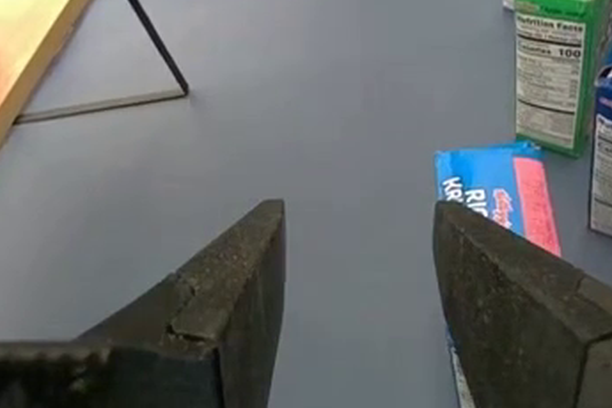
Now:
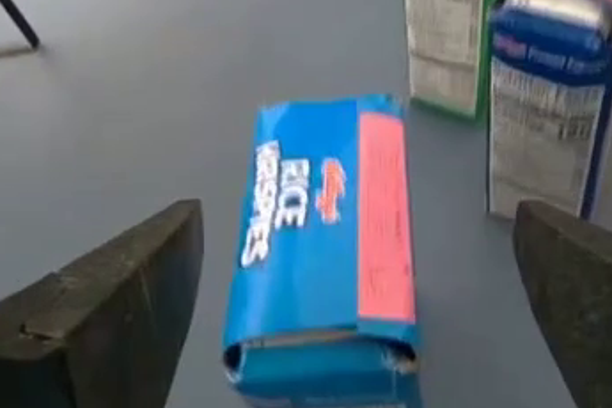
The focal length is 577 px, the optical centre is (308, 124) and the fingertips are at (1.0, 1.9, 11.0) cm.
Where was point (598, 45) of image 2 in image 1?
out of view
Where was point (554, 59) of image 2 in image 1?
out of view
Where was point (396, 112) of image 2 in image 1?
[536, 156]
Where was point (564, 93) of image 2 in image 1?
out of view
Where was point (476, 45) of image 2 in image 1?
[575, 96]
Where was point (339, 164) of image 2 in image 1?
[505, 192]
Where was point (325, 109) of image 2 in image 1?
[487, 154]
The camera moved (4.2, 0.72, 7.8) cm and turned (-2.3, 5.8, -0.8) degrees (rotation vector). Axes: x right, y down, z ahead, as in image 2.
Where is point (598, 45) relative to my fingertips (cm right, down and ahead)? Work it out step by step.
In image 1: out of view, so can't triangulate
Depth by eye ≈ 15.4 cm
Right of the camera = (x - centre x) * depth / focal length = (598 - 308) * 15.4 / 577 = 7.7 cm
Down from the camera = (y - centre y) * depth / focal length = (45 - 124) * 15.4 / 577 = -2.1 cm
Offset = (right, down, depth) - fingertips = (7.7, -2.1, 15.4) - (1.0, 1.9, 11.0) = (6.7, -4.0, 4.4) cm
Would closing now pinch that exact spot? no
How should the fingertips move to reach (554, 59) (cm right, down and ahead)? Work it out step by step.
In image 1: out of view, so can't triangulate
Depth by eye ≈ 16.5 cm
Right of the camera = (x - centre x) * depth / focal length = (554 - 308) * 16.5 / 577 = 7.0 cm
Down from the camera = (y - centre y) * depth / focal length = (59 - 124) * 16.5 / 577 = -1.9 cm
Offset = (right, down, depth) - fingertips = (7.0, -1.9, 16.5) - (1.0, 1.9, 11.0) = (6.0, -3.8, 5.5) cm
Would closing now pinch that exact spot? no
